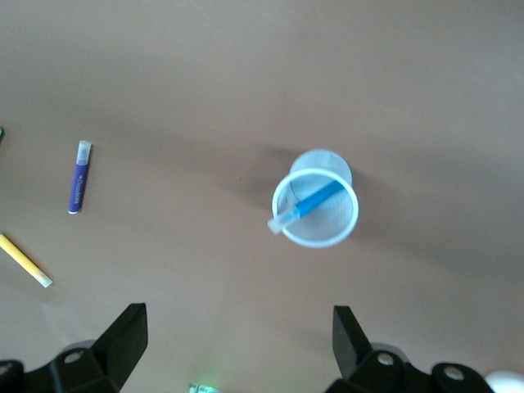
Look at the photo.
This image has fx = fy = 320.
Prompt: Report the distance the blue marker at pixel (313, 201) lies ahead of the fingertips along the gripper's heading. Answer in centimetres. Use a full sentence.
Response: The fingertips would draw even with the blue marker at pixel (313, 201) after a forward move of 20.7 cm.

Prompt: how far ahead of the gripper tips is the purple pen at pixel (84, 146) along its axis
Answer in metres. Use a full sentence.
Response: The approach depth from the fingertips to the purple pen at pixel (84, 146) is about 0.323 m.

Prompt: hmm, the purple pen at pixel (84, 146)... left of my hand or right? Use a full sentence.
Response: Horizontally, the purple pen at pixel (84, 146) is offset from the gripper to the left.

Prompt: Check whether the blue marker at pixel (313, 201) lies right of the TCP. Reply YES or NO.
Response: YES

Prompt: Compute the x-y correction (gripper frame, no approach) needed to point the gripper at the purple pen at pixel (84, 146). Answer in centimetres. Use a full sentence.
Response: It's 25.5 cm left and 9.9 cm up in the gripper's frame.

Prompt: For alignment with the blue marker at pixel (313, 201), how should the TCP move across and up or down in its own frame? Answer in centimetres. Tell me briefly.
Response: Move 7.0 cm right and 3.2 cm up.

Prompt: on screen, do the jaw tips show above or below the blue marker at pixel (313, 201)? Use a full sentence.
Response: The jaw tips appear below the blue marker at pixel (313, 201) in the photo.

